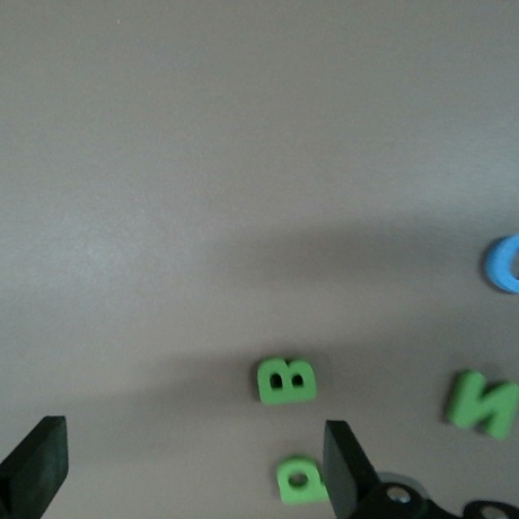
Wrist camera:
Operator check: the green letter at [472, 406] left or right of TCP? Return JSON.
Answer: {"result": "right"}
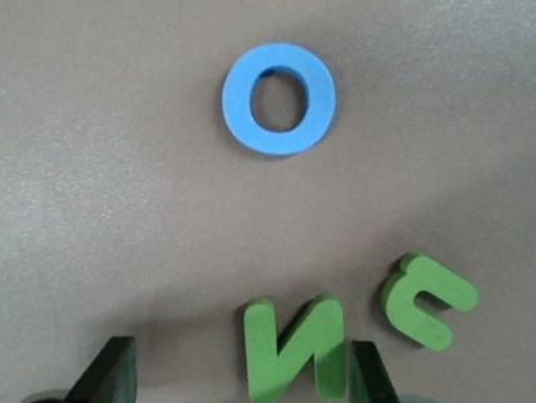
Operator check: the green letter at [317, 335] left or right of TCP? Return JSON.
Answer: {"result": "right"}
